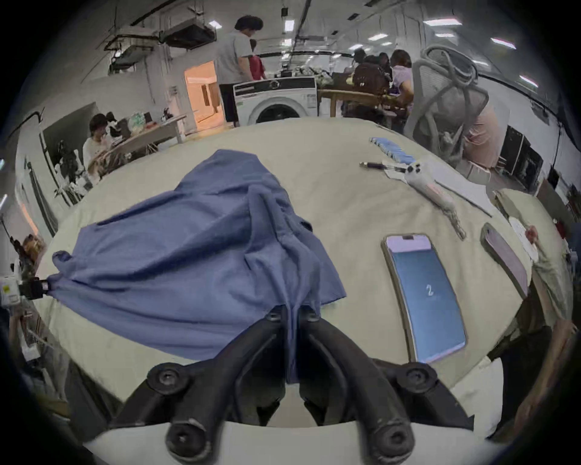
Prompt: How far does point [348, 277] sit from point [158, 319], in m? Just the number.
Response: 0.201

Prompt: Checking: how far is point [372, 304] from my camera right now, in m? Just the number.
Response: 0.143

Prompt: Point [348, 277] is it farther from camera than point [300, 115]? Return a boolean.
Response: False

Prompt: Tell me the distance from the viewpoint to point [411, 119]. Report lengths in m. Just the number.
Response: 0.701

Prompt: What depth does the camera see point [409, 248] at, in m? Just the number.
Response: 0.172

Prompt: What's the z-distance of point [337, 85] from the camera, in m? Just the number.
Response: 1.044

